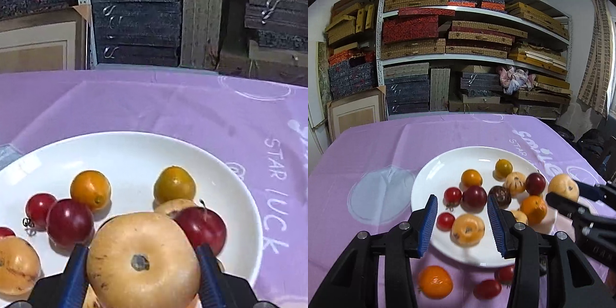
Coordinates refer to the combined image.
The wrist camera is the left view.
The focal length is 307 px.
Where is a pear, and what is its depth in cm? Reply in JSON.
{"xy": [143, 269], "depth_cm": 10.5}
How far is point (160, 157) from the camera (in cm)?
32.5
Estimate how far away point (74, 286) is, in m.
0.094
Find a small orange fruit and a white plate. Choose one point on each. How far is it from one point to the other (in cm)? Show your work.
Small orange fruit: pixel (90, 190), depth ≈ 26.3 cm
White plate: pixel (125, 152), depth ≈ 33.4 cm
Offset across the image ≈ 4.7 cm
Depth offset = 33.4 - 26.3 = 7.1 cm
Straight-line distance = √(offset across the image² + depth offset²) = √(4.7² + 7.1²) = 8.5 cm
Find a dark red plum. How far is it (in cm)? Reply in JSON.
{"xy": [70, 222], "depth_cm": 23.5}
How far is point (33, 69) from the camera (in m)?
1.306
